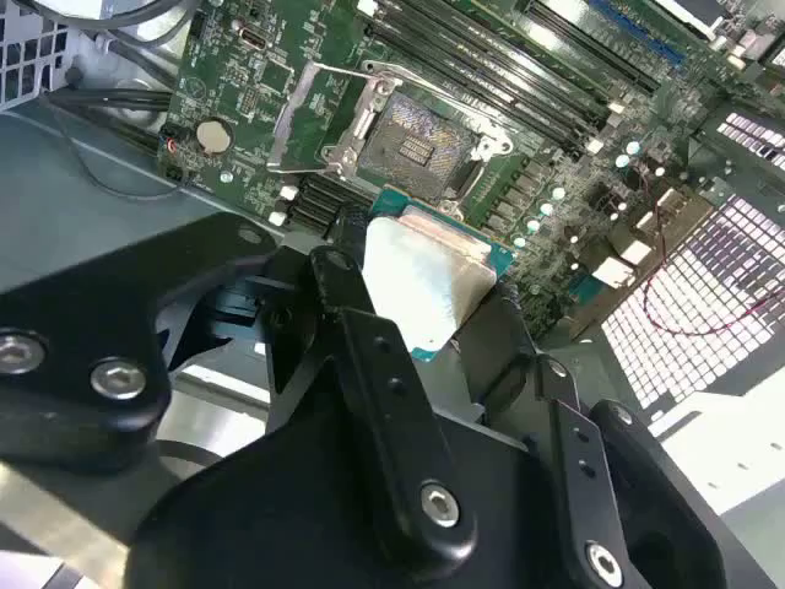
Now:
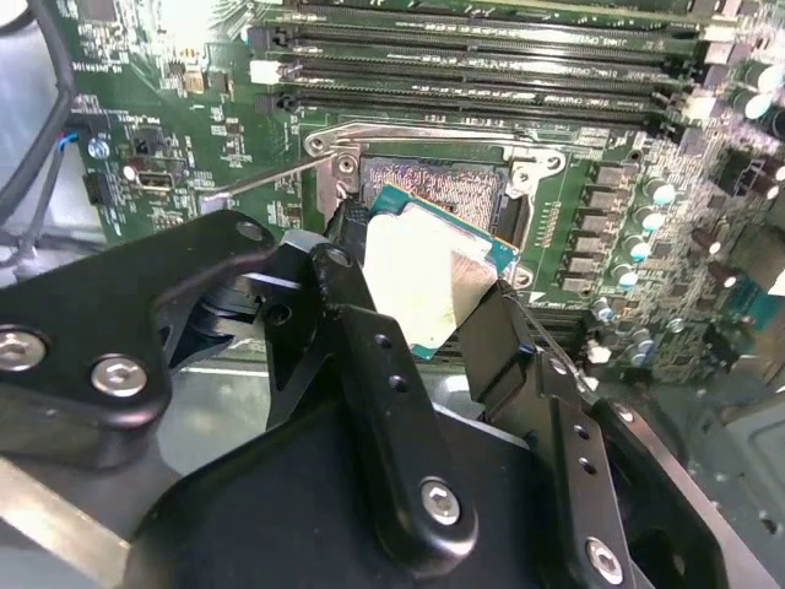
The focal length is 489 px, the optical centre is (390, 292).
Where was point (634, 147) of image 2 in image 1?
[553, 158]
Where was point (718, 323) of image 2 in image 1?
[559, 297]
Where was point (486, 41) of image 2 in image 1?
[499, 53]
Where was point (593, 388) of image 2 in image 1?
hidden
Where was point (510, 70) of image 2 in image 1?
[505, 78]
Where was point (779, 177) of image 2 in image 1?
[620, 208]
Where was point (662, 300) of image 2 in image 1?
[533, 268]
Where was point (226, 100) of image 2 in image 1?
[324, 9]
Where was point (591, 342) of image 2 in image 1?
hidden
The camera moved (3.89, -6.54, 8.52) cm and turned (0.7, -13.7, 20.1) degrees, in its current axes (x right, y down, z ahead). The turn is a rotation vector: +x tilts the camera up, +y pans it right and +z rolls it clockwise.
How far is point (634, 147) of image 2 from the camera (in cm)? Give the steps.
In image 1: (553, 158)
Lens distortion: small
Corrected for the turn = (553, 158) rotated by (-0.7, 13.7, -20.1) degrees = (629, 77)
Shift in y = 77 - 147 = -70 px
Pixels from centre = 77 - 292 = -215 px
Depth = (focal length · move down - pixels from centre · move ahead) / shift = (489 · (-6.54) - (-215) · 8.52) / (-70) = (-3198.06 - (-1831.8)) / (-70) = -1366.26 / (-70) = 19.5 cm
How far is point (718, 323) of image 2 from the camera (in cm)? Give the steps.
In image 1: (559, 297)
Lens distortion: small
Corrected for the turn = (559, 297) rotated by (-0.7, 13.7, -20.1) degrees = (693, 216)
Shift in y = 216 - 323 = -107 px
Pixels from centre = 216 - 292 = -76 px
Depth = (focal length · move down - pixels from centre · move ahead) / shift = (489 · (-6.54) - (-76) · 8.52) / (-107) = (-3198.06 - (-647.52)) / (-107) = -2550.54 / (-107) = 23.8 cm
